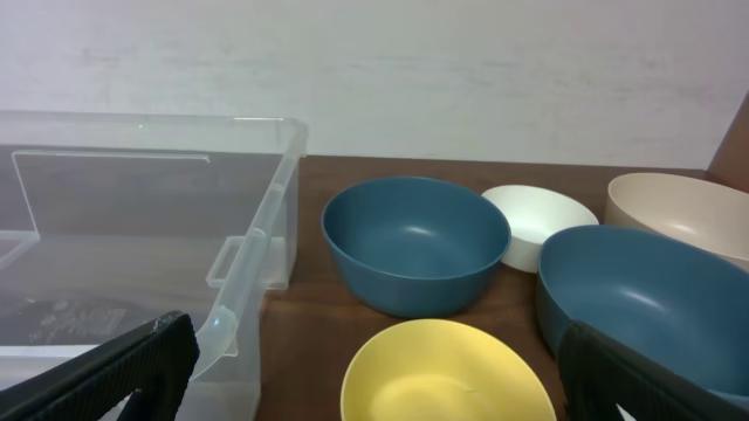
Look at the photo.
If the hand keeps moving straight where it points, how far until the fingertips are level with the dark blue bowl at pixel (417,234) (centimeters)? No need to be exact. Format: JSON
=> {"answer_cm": 29}
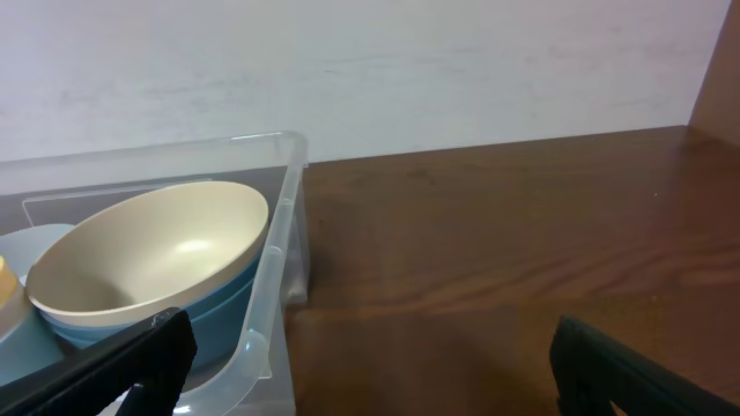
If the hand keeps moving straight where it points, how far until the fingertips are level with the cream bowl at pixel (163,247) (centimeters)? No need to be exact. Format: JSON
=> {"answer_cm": 22}
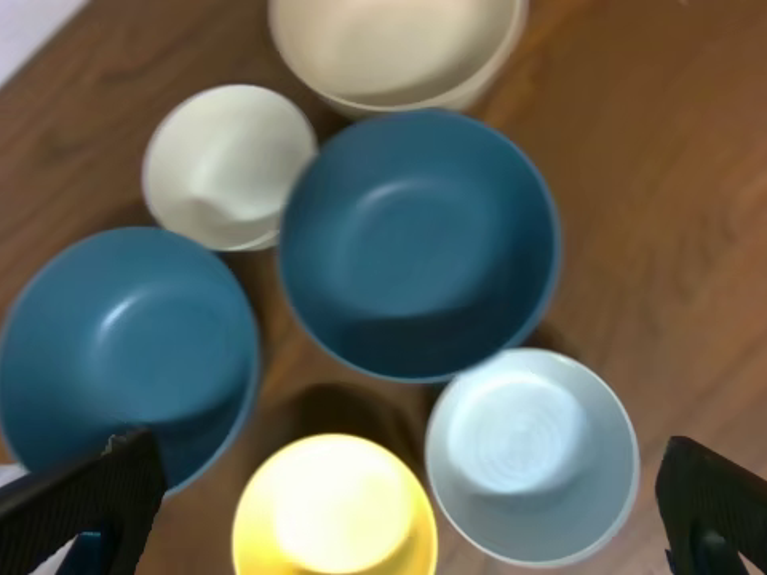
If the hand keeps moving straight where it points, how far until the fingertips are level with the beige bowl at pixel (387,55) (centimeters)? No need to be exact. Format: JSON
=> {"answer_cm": 37}
